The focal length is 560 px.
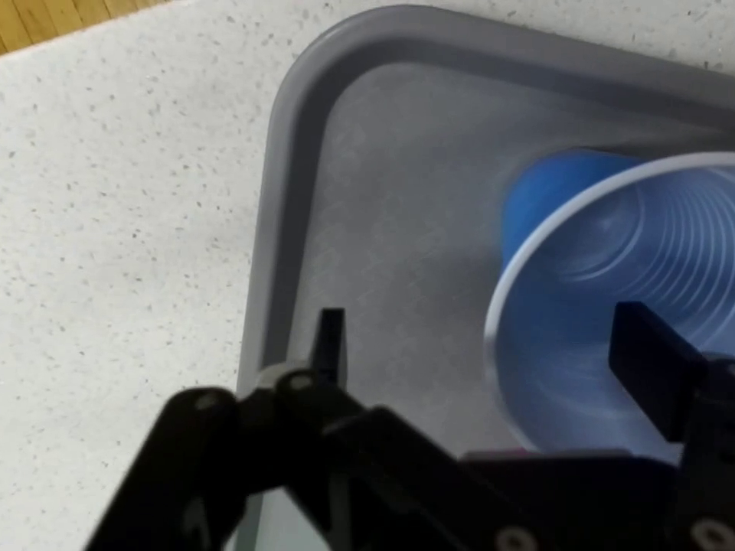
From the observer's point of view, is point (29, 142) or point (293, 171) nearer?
point (293, 171)

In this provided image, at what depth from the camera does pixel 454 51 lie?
216 mm

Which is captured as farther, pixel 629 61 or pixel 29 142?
pixel 29 142

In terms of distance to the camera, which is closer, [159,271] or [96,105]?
[96,105]

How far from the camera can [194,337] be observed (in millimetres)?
295

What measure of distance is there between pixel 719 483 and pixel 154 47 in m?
0.247

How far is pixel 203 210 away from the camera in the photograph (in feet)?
0.871

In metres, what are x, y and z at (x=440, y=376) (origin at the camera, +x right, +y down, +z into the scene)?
(0.037, 0.051, 0.283)

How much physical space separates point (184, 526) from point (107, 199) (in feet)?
0.733

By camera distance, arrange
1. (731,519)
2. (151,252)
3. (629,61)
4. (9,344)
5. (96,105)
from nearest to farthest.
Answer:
(731,519) < (629,61) < (96,105) < (151,252) < (9,344)

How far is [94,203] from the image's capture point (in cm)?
27.0

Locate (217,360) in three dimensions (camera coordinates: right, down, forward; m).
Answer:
(-0.080, 0.045, 0.299)

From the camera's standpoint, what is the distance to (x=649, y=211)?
0.711 ft

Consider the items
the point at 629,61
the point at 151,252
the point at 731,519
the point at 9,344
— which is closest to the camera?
the point at 731,519

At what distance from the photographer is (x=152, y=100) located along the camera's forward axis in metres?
0.247

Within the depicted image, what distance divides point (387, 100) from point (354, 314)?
102mm

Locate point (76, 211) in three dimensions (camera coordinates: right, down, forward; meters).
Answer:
(-0.141, -0.031, 0.273)

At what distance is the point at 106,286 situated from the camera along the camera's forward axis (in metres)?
0.288

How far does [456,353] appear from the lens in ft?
0.908

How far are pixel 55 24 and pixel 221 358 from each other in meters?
1.100

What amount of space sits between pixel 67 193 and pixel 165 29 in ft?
0.308

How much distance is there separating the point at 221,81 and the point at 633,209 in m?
0.179

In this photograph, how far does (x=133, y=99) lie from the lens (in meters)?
0.248
